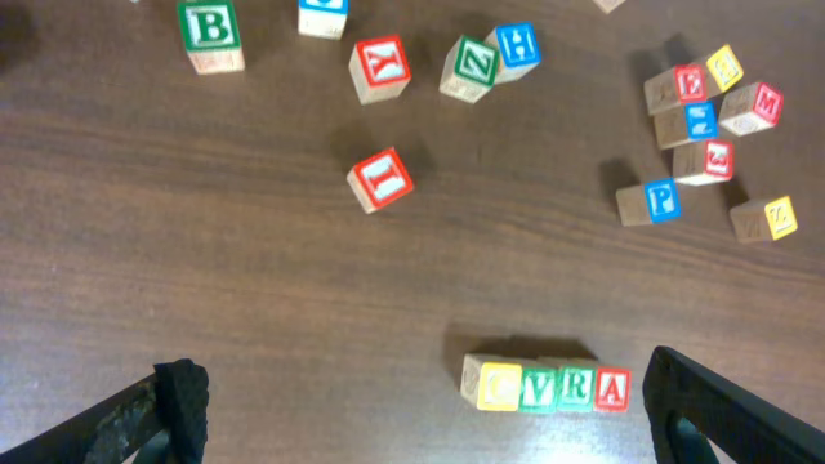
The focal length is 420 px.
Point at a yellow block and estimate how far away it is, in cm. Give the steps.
Location: (499, 386)
Edges: (497, 410), (501, 364)
Apparent span = sqrt((501 - 497)^2 + (410 - 364)^2) = 46 px
Actual span: about 3.1 cm
Distance from the camera = focal length * actual span / apparent span = 420 * 3.1 / 46 = 28.3 cm
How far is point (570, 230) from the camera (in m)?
0.337
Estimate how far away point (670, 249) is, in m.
0.364
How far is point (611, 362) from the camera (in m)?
0.340
